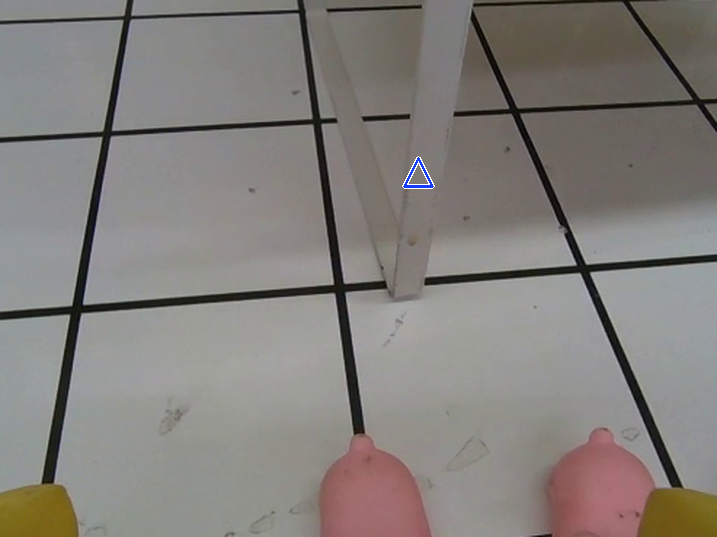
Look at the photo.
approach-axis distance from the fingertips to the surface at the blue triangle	3.9 in.
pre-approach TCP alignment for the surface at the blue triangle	Right by 0.7 in; up by 1.3 in.
